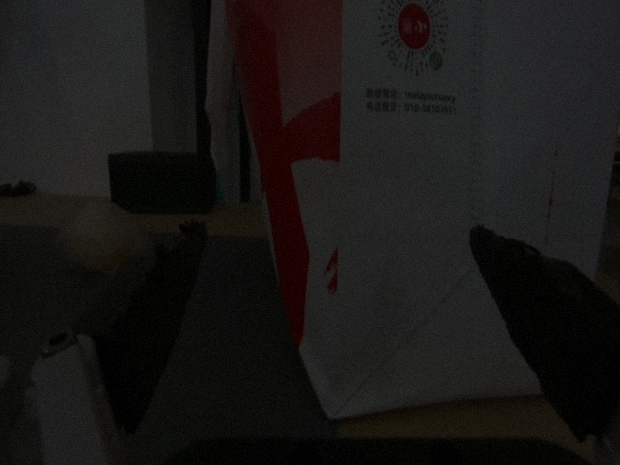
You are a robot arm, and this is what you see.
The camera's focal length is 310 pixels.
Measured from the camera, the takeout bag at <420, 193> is 195mm away.
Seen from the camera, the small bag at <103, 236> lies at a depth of 403mm.
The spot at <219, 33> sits 253mm from the camera.
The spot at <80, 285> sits 391mm from the camera.
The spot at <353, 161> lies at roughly 191mm from the camera.
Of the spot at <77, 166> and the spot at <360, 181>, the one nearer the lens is the spot at <360, 181>.
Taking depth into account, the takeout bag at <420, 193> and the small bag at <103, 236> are 399mm apart.
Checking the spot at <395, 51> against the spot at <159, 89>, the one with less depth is the spot at <395, 51>.
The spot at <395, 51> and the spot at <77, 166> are 917mm apart.
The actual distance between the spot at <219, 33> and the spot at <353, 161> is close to 147mm.
